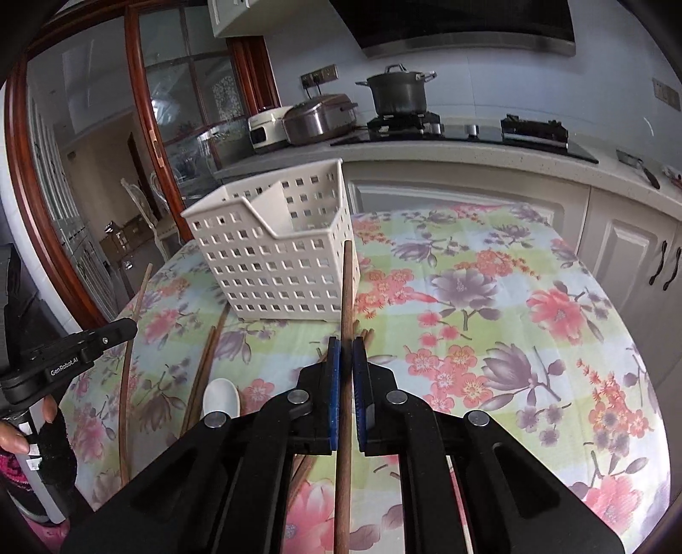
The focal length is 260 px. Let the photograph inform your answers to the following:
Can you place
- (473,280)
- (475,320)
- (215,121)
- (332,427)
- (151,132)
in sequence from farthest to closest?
(215,121) → (151,132) → (473,280) → (475,320) → (332,427)

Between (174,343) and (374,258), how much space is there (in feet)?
0.990

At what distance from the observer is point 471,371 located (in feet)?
0.640

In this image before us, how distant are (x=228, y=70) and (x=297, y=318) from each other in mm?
1777

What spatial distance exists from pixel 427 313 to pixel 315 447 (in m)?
0.218

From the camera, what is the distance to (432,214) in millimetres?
444

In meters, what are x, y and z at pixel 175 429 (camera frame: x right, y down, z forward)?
(-0.166, 0.147, 0.192)

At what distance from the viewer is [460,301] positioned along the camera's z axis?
10.36 inches

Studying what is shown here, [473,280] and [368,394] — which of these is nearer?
[368,394]

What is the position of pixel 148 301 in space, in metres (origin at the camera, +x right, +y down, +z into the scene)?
(-0.376, 0.038, 0.408)

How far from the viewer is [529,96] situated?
641mm

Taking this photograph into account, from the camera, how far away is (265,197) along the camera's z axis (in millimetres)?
239

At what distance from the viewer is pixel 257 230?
0.219 meters

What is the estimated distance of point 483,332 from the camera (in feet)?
0.736

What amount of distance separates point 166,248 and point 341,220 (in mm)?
2731

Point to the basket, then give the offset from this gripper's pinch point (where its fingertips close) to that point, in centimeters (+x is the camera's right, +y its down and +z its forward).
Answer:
[277,260], offset (-6.0, -5.6, 10.6)

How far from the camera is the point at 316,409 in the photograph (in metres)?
0.077

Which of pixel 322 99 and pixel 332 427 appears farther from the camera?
pixel 322 99
